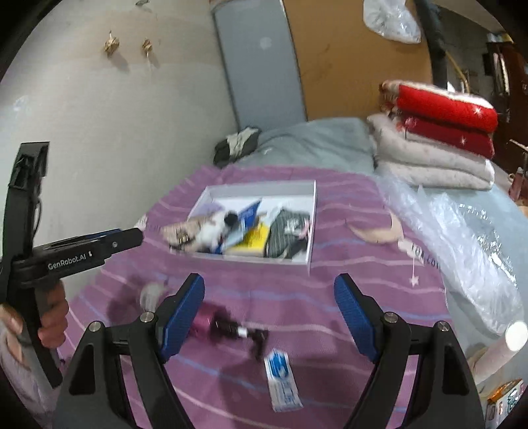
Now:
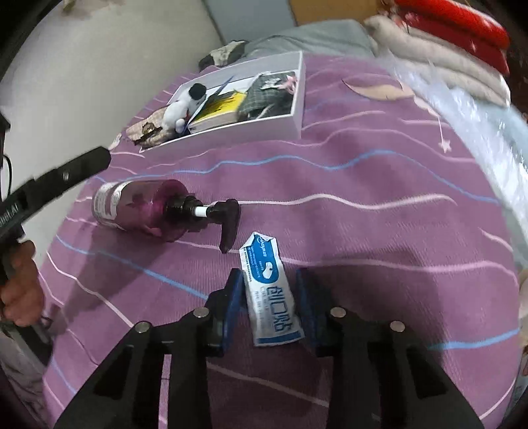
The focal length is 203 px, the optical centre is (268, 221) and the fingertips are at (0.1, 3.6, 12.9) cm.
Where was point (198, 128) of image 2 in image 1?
[230, 253]
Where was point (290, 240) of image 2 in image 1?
[296, 354]
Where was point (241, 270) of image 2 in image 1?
[265, 371]
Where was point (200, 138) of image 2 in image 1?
[232, 263]
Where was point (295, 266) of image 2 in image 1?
[299, 368]
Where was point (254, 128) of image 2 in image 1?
[276, 266]
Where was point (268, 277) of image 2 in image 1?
[282, 376]
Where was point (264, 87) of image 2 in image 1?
[286, 230]
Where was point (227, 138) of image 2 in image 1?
[254, 267]
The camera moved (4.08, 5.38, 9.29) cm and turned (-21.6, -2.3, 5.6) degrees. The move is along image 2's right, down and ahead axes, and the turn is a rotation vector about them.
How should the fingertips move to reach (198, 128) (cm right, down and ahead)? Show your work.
Same point in image 1: (230, 253)
Lens distortion: too large to triangulate
Depth by eye ≈ 22.7 cm
Right of the camera ≈ -8.9 cm
Down from the camera ≈ -11.8 cm
Offset = (right, down, depth) − fingertips = (-8.9, -11.8, 22.7) − (0.1, 3.6, 12.9) = (-9.0, -15.4, 9.8) cm
Would the fingertips close on that exact spot? no
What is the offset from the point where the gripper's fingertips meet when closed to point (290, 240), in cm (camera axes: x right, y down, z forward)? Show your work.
Same point in image 1: (296, 354)
Lens distortion: too large to triangulate
Depth by eye ≈ 12.6 cm
Right of the camera = (x − centre x) × depth ÷ focal length = (290 − 268) × 12.6 ÷ 203 = 1.4 cm
Down from the camera = (y − centre y) × depth ÷ focal length = (240 − 221) × 12.6 ÷ 203 = 1.2 cm
Offset = (right, down, depth) − fingertips = (1.4, 1.2, 12.6) − (0.1, 3.6, 12.9) = (1.3, -2.4, -0.3) cm
Would the fingertips close on that exact spot? no
